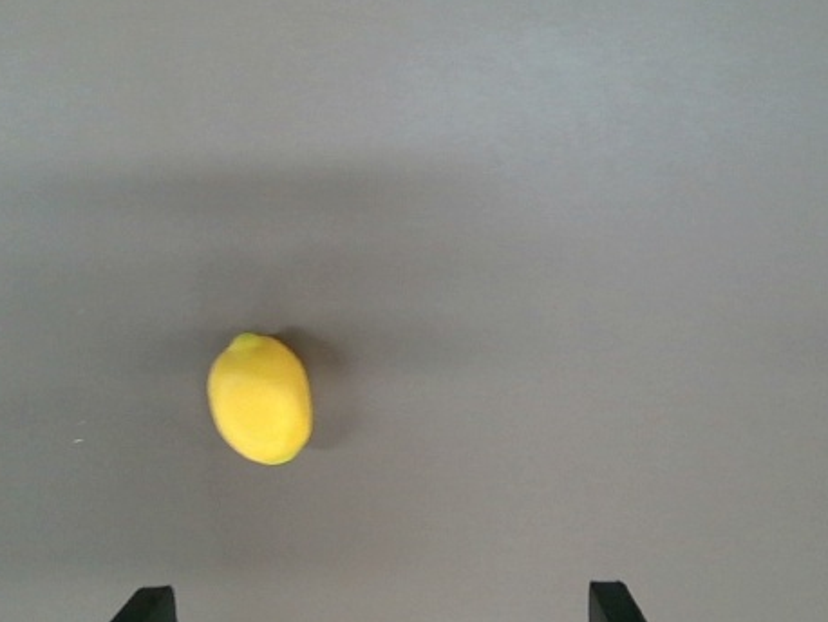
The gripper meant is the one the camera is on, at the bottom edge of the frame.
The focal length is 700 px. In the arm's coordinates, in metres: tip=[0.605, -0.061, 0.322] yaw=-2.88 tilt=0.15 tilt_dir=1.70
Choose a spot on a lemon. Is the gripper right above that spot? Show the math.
Lemon: pixel (257, 382)
Where the gripper would land: (418, 301)
Offset right in the image ~ -0.101 m
Offset up in the image ~ -0.040 m
Image right, in the arm's axes = (cos(yaw), sin(yaw)) = (cos(-2.88), sin(-2.88)) = (-0.966, -0.259)
Image up, in the arm's axes = (-sin(yaw), cos(yaw)) = (0.259, -0.966)
Move = offset right * image right + offset up * image up = -0.101 * (-0.966, -0.259) + (-0.040) * (0.259, -0.966) = (0.087, 0.065) m
New position = tip + move = (0.605, -0.061) + (0.087, 0.065) = (0.692, 0.004) m
Distance to move = sqrt(0.087**2 + 0.065**2) = 0.109 m
Lined up (within 0.02 m)? 0.109 >= 0.02, so no
